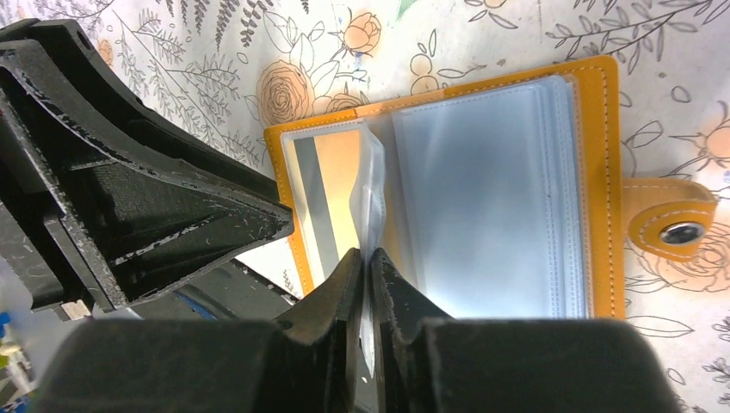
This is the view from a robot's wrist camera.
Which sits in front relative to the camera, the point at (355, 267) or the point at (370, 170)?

The point at (355, 267).

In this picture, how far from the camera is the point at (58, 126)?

4.7 in.

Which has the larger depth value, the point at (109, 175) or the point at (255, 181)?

The point at (255, 181).

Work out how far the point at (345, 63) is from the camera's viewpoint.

6.8 in.

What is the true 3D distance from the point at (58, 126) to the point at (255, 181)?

3.5 in.

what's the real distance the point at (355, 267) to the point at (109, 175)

3.9 in.

